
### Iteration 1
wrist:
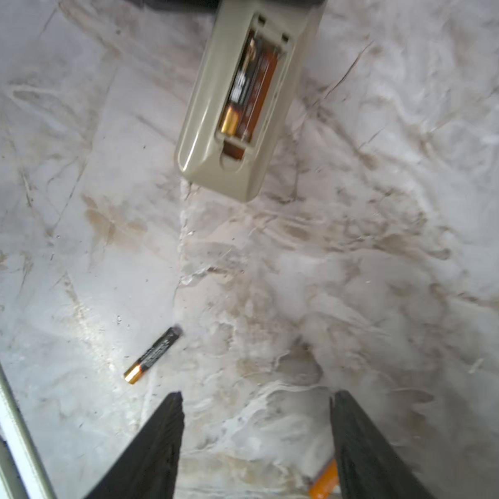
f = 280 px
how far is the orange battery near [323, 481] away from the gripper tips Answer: I estimate 16 centimetres.

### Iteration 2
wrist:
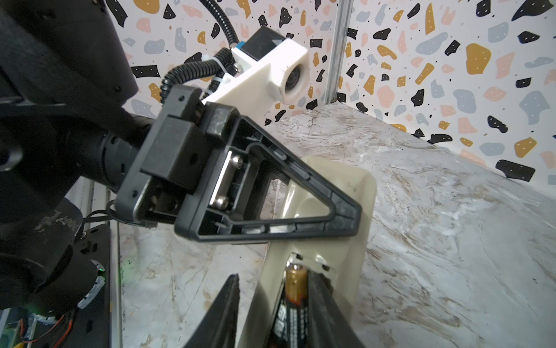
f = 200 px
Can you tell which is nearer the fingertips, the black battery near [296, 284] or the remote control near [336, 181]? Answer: The black battery, it's closer.
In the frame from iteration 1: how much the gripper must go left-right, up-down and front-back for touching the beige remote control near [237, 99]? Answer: 1 centimetre left, 9 centimetres up and 9 centimetres forward in the gripper frame.
